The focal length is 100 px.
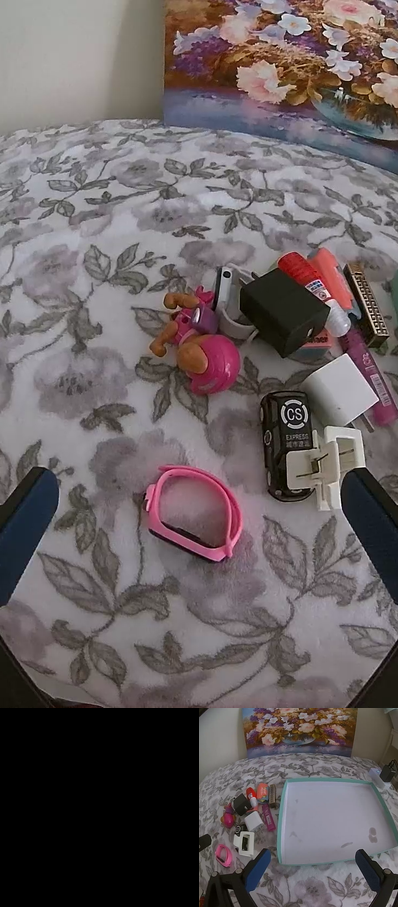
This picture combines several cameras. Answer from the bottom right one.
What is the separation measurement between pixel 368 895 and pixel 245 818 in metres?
0.34

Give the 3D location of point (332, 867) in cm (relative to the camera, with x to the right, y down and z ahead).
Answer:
(6.5, 11.9, 16.9)

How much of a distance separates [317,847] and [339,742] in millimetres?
502

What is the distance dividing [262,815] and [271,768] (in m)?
0.24

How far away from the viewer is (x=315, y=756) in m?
0.45

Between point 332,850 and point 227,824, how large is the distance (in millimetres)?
277

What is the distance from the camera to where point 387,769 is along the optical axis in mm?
256

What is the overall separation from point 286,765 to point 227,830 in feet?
1.10

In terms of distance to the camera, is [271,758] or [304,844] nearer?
[304,844]

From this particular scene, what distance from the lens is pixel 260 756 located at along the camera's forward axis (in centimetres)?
52.0

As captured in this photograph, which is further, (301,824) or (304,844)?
(301,824)

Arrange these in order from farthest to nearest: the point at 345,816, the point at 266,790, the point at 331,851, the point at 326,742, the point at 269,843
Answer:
the point at 326,742 > the point at 266,790 > the point at 345,816 > the point at 269,843 > the point at 331,851

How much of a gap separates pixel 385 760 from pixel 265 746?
2.429 feet

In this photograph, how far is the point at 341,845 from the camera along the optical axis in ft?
0.64

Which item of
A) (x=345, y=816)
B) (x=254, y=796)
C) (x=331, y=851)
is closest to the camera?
(x=331, y=851)

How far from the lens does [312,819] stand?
0.787ft

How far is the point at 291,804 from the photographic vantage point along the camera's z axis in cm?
27.2

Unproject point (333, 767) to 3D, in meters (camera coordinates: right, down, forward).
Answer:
(0.137, -0.169, 0.381)

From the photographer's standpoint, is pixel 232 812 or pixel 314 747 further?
pixel 314 747

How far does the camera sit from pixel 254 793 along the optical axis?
0.880 feet

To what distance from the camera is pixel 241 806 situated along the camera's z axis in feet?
0.76

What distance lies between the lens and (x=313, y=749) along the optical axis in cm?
46.8

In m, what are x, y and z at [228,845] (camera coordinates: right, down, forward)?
(-0.195, 0.092, 0.216)
